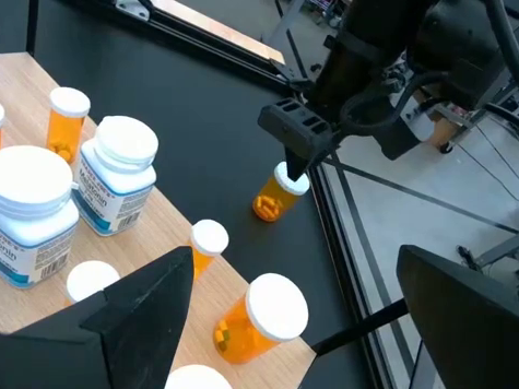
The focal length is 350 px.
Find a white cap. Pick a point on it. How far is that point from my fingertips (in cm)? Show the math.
Where the fingertips would meet: pixel (295, 258), depth: about 10.9 cm
White cap: pixel (276, 305), depth: about 23.1 cm
Forward = object depth - fingertip depth = 23.1 - 10.9 = 12.2 cm
Right of the fingertips: about 0.0 cm
Down from the fingertips: about 5.1 cm
Straight-line distance = sqrt(forward^2 + right^2 + down^2) = sqrt(12.2^2 + 0.0^2 + 5.1^2) = 13.2 cm
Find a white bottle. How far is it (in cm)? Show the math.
Position in the image: (114, 174)
Edge pixels: (76, 167), (153, 185)
Size in pixels = sqrt((153 - 76)^2 + (185 - 167)^2) = 79 px
Real size: about 5.6 cm
Distance from the camera = focal length * real size / size in pixels = 350 * 5.6 / 79 = 24.8 cm
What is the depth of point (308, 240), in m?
0.459
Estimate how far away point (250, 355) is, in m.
0.248
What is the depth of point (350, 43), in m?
0.285
